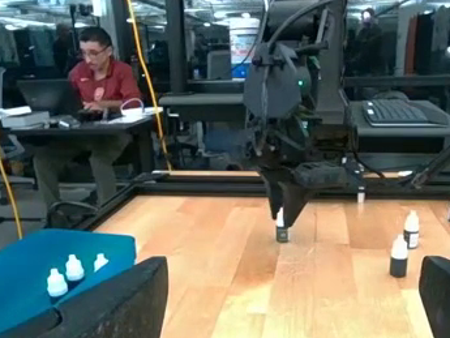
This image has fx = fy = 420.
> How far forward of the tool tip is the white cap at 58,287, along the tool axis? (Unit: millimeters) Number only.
259
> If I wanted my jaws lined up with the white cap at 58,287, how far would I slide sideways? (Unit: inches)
left 8.2
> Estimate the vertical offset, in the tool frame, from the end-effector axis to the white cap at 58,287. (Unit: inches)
down 6.5
